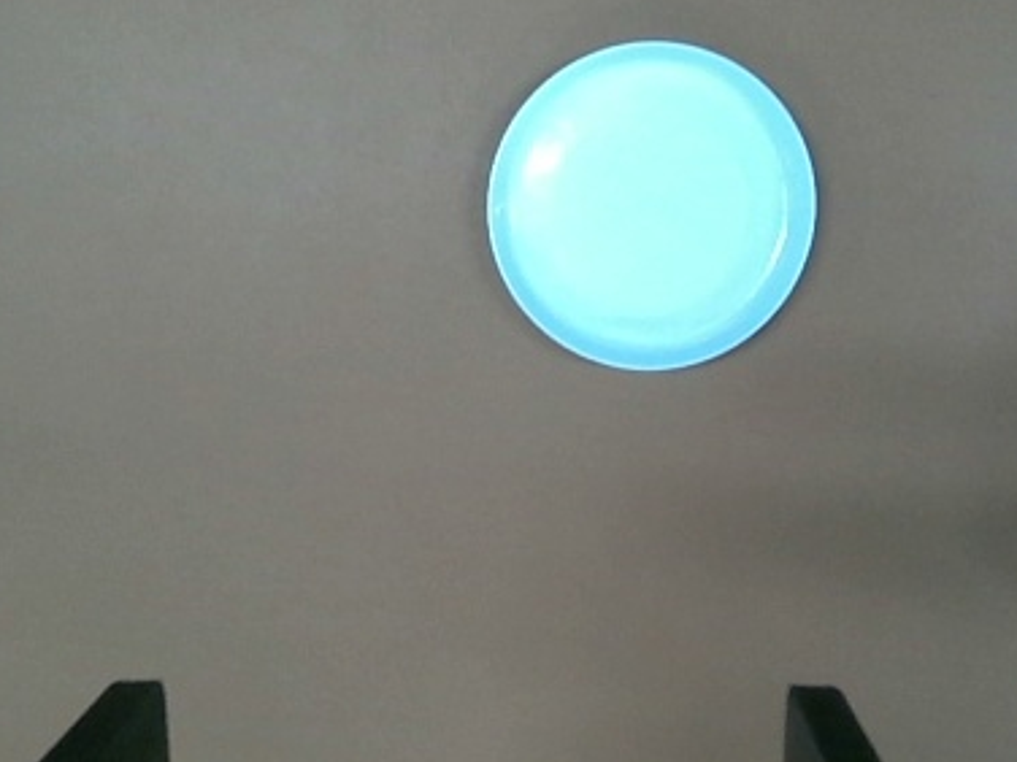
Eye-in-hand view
The span of the light blue plate from edge to edge is 186 mm.
The depth of the light blue plate is 608 mm.
